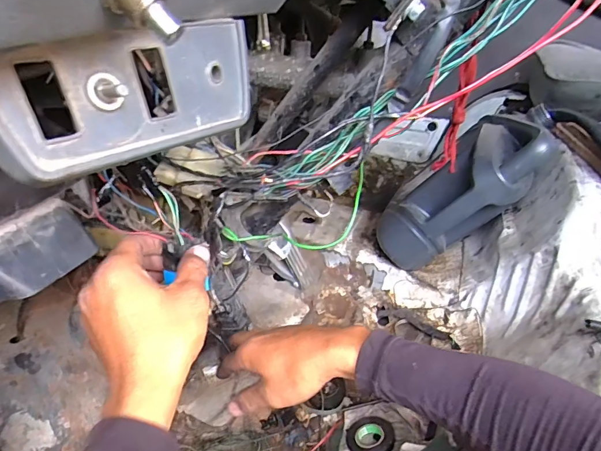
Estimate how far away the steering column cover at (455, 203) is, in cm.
70.9
